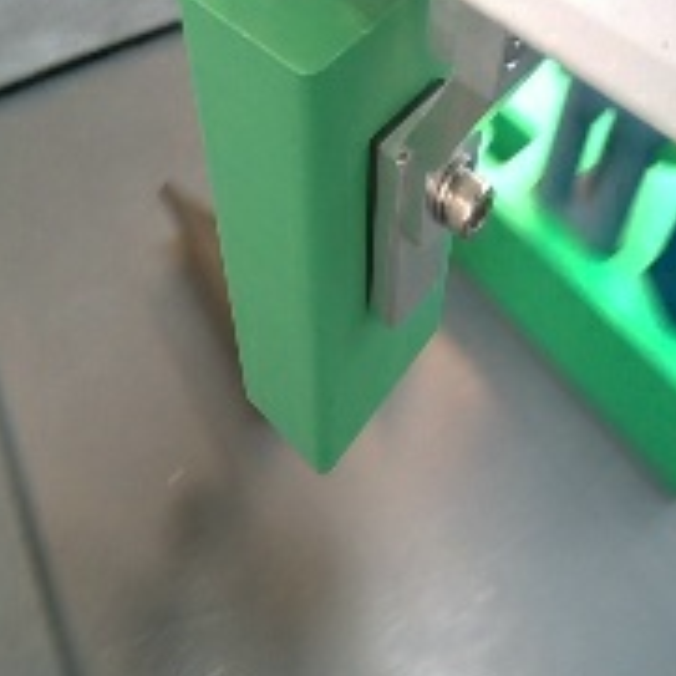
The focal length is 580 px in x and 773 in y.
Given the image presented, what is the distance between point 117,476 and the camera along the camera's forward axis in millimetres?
293

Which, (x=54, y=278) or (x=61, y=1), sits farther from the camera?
(x=61, y=1)

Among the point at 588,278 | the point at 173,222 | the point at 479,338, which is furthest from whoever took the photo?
the point at 173,222

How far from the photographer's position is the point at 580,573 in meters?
0.277

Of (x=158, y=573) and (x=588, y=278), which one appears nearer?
(x=158, y=573)

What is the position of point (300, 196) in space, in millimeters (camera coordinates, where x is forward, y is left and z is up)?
(111, 7, 20)

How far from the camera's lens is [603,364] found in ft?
0.995

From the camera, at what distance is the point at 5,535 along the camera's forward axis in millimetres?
258

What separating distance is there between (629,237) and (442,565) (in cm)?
16.7

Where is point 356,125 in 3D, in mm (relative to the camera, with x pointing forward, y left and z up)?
(109, -3, 30)

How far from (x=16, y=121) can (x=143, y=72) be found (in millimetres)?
96

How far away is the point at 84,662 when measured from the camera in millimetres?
250

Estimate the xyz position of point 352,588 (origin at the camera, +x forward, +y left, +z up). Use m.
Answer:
(0.270, -0.007, -0.088)

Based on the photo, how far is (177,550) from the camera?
276mm

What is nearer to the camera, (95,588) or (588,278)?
(95,588)

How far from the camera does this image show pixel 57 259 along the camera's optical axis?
361 mm

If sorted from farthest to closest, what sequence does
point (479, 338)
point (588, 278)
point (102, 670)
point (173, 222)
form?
1. point (173, 222)
2. point (479, 338)
3. point (588, 278)
4. point (102, 670)

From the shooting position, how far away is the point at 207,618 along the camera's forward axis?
26.1 cm

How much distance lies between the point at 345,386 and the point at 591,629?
18.6 centimetres

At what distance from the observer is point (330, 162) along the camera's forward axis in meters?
0.109

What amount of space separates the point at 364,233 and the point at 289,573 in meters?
0.179

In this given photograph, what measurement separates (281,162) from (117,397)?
23.7 cm

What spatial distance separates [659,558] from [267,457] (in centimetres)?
19.8
